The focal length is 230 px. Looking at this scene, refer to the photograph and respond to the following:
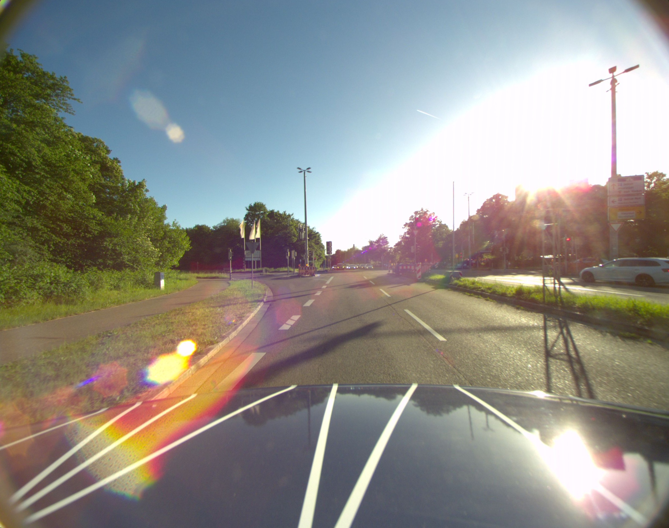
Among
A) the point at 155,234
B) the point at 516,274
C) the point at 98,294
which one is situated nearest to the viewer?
the point at 98,294

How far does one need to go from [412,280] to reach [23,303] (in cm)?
1946

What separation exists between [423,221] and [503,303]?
6447 centimetres

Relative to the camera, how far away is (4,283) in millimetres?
7584

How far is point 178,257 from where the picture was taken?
78.8 ft

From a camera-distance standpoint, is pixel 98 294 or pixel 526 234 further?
pixel 526 234

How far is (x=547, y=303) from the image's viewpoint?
6857mm

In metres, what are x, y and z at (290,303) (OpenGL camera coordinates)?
(-1.99, -1.58, -10.22)

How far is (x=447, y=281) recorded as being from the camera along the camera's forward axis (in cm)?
1361

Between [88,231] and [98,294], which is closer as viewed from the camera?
[98,294]

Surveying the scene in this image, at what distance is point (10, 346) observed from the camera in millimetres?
4877

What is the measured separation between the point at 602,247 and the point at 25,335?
228 feet

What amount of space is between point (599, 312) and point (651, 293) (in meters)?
9.54

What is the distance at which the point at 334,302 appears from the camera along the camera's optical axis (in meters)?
10.2

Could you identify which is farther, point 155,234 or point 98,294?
point 155,234

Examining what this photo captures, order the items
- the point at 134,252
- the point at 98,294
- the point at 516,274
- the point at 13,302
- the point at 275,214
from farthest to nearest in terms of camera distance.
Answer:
the point at 275,214 > the point at 516,274 > the point at 134,252 > the point at 98,294 > the point at 13,302

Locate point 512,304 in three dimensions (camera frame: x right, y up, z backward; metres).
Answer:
(5.71, -1.24, -7.59)

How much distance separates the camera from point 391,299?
399 inches

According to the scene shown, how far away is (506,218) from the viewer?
52907 millimetres

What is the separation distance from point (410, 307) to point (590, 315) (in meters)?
4.41

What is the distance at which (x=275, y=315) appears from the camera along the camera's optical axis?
7853 millimetres

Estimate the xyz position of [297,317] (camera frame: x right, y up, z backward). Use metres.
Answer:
(-1.23, -1.62, -7.52)

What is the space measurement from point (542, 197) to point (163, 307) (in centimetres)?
1327
